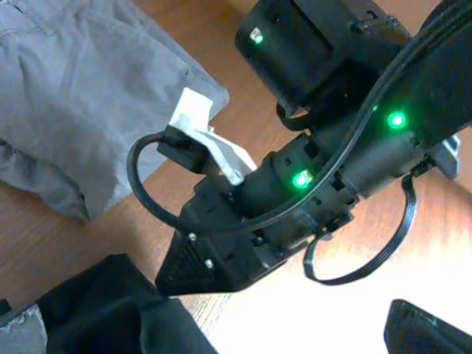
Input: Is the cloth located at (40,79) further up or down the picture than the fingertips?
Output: up
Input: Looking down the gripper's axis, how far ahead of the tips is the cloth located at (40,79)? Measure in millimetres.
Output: approximately 258 mm
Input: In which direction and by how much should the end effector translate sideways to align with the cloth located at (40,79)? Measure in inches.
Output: left: 6.3 in
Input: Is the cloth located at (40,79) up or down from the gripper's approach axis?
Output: up
